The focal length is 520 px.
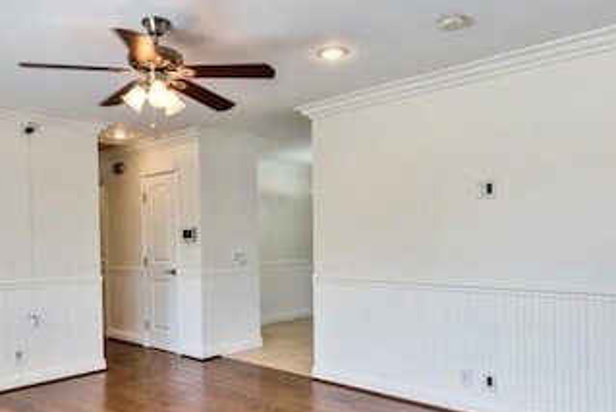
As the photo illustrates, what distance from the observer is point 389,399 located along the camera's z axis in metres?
4.20

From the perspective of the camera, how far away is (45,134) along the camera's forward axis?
16.1ft

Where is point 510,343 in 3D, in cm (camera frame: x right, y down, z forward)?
(141, 97, 368)

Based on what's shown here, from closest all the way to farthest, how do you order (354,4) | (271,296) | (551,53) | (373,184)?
(354,4) → (551,53) → (373,184) → (271,296)

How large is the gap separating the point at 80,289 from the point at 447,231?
3.57 metres

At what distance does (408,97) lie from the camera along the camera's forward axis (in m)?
4.24

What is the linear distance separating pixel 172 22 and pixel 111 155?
424cm

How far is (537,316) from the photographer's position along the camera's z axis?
3.57 meters

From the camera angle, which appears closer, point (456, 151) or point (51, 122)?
point (456, 151)

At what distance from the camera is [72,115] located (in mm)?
4860

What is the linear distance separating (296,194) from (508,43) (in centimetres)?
548

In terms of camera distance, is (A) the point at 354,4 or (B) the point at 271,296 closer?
(A) the point at 354,4

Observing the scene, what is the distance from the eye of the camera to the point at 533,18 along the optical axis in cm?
307

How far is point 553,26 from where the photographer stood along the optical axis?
3.18m

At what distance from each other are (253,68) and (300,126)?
3036 millimetres

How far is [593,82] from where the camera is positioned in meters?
3.40

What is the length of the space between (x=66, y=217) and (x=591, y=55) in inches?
179

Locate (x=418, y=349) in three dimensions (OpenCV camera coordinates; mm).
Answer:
(866, 1149, 4138)

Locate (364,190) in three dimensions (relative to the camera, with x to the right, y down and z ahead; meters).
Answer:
(0.47, -0.12, 4.51)

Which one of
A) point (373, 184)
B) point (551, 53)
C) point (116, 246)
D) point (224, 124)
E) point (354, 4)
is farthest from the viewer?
point (116, 246)

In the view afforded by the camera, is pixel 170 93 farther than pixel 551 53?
No

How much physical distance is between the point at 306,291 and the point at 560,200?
18.7ft

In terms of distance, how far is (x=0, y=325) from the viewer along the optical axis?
14.7 ft
